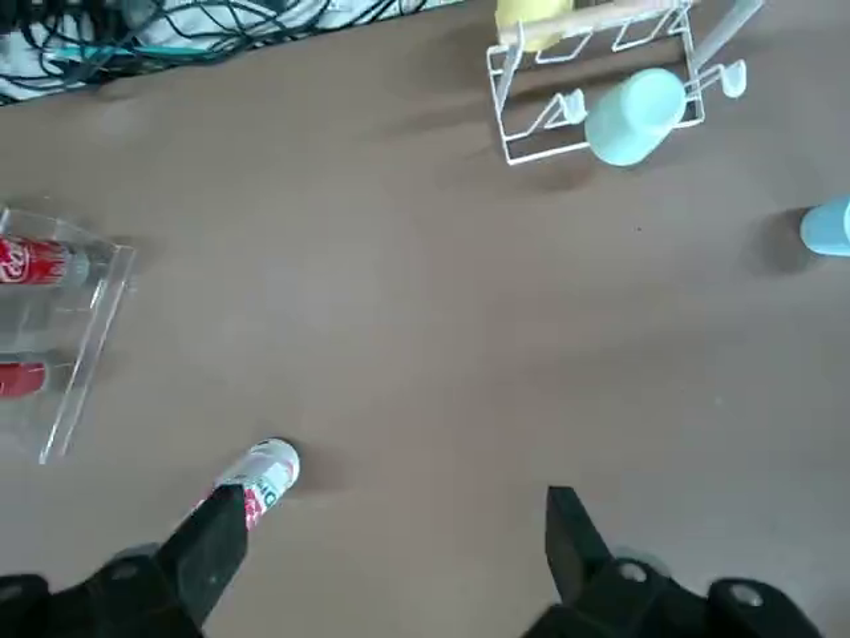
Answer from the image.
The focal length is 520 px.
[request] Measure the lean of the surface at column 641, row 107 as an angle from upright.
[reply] 87°
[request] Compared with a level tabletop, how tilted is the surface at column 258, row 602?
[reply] 0°
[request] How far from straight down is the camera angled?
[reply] 4°
